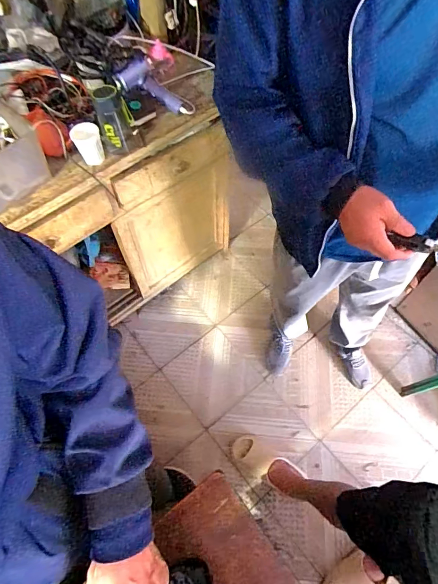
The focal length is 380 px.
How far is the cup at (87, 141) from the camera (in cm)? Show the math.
Endpoints: (81, 122), (92, 166)
True span: about 11.8 cm
Span in pixels = sqrt((92 - 81)^2 + (166 - 122)^2) = 45 px
Depth = focal length * true span / span in pixels = 380 * 11.8 / 45 = 99.6 cm
